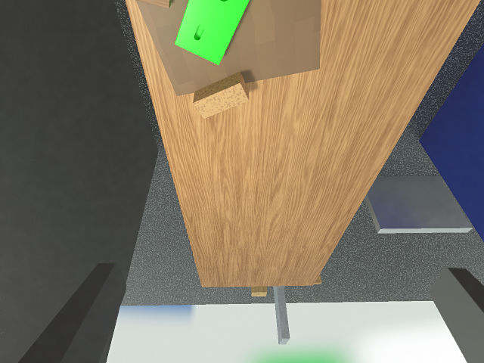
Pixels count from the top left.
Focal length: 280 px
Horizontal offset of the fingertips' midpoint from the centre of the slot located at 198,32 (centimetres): 9.7 centimeters
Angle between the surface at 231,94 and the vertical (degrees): 90 deg
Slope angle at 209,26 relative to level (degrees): 0 deg
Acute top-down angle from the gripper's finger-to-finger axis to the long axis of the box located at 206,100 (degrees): 24 deg
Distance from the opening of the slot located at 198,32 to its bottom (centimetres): 1.0 centimeters
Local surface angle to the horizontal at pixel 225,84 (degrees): 89 deg
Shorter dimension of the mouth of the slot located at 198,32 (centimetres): 0.9 centimeters
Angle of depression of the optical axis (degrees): 40 deg
